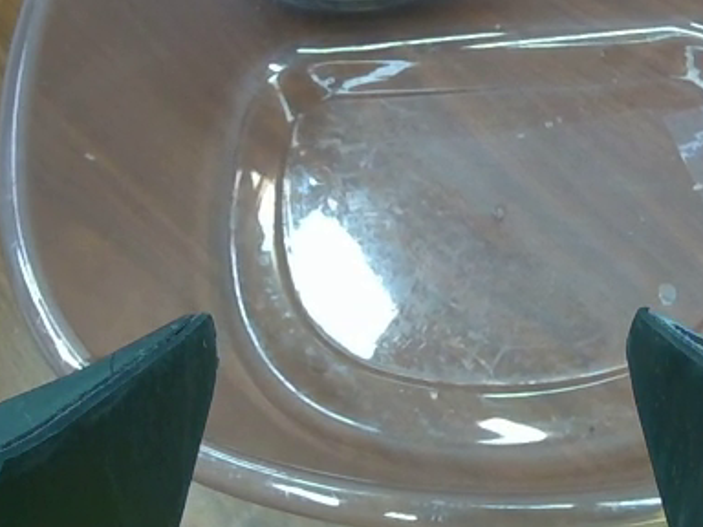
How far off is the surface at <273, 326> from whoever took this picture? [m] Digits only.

0.419

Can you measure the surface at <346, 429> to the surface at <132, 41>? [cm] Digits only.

31.3

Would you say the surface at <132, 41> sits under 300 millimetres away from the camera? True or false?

false

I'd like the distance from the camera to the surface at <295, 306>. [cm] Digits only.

42.1

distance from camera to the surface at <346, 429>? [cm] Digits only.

39.0

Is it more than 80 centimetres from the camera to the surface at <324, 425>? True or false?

false

